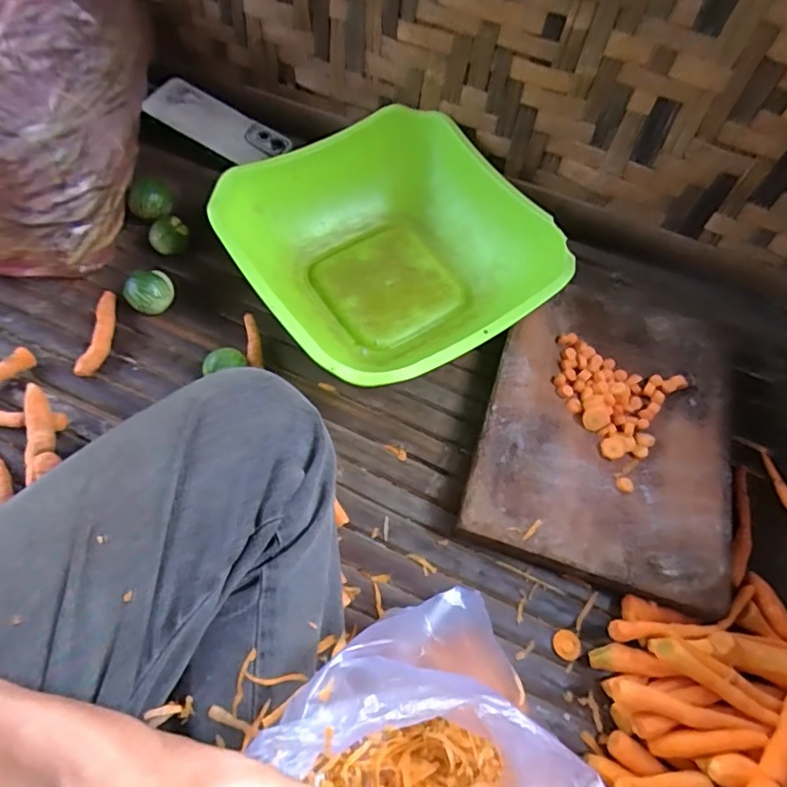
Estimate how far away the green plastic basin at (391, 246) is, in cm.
56.1
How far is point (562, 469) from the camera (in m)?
0.505
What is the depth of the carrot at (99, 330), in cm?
53.7
